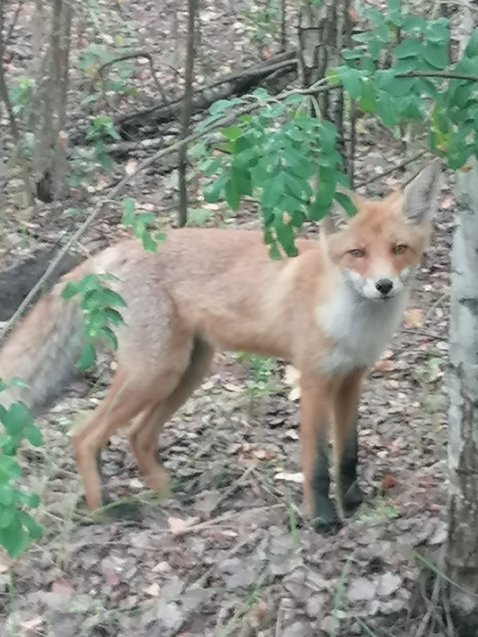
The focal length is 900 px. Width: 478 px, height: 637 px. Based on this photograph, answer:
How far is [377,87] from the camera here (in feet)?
7.23

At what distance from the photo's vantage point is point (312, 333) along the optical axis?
4094 mm

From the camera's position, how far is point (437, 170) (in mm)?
3770

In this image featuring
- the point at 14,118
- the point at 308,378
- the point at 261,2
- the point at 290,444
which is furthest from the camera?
the point at 261,2

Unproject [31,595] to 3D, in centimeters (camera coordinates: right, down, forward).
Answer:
(-85, 113, 369)

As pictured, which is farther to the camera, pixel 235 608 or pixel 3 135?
pixel 3 135

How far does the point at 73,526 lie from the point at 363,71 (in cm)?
259

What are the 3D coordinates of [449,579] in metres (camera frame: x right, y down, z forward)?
(0.77, 0.95, 3.29)

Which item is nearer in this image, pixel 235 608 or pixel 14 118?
pixel 235 608

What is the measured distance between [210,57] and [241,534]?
21.1ft

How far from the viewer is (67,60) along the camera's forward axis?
7.13 metres

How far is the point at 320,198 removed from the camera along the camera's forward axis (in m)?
2.31

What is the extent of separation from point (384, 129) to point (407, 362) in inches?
126

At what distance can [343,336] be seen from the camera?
398cm

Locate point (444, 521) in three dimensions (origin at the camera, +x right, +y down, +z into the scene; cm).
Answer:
(82, 81, 361)

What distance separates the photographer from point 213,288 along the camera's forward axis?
440cm

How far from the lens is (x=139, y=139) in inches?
322

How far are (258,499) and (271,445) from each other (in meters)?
0.55

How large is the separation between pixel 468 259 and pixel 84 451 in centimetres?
222

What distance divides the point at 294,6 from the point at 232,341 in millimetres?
6756

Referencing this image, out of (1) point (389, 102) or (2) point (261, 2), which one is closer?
(1) point (389, 102)

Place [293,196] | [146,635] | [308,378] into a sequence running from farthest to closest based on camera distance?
1. [308,378]
2. [146,635]
3. [293,196]

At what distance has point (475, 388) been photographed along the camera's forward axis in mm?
3094
